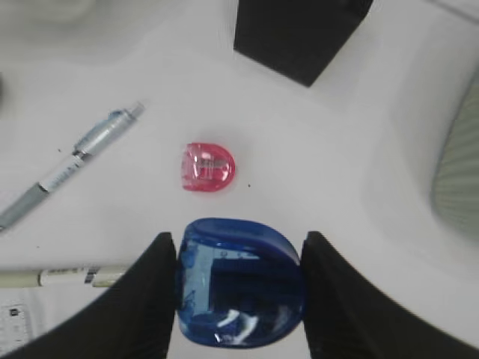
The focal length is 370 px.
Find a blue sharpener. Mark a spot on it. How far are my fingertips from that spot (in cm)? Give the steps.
Where the fingertips would meet: at (237, 242), depth: about 12.1 cm
Blue sharpener: at (239, 284), depth: about 10.1 cm
Ahead = object depth - fingertip depth = 10.1 - 12.1 = -2.0 cm
Right of the fingertips: about 0.1 cm
Down from the fingertips: about 0.7 cm
Total distance = sqrt(ahead^2 + right^2 + down^2) = sqrt((-2.0)^2 + 0.1^2 + 0.7^2) = 2.1 cm
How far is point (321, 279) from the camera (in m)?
0.088
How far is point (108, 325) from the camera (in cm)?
7.0
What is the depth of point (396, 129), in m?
0.306
